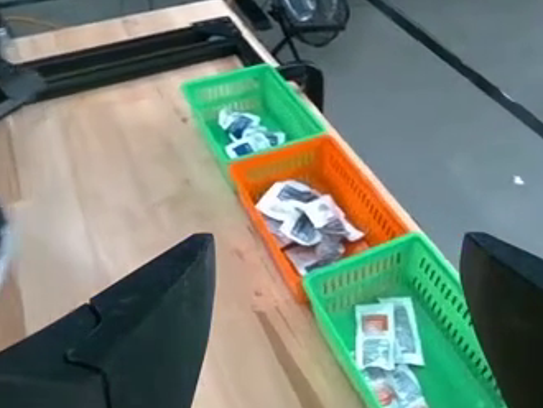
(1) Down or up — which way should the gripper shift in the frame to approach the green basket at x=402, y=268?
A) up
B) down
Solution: B
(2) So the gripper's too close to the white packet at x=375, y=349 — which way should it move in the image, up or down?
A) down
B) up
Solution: B
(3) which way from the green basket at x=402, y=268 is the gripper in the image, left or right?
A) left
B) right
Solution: A
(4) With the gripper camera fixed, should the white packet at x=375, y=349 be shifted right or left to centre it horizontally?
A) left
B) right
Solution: A
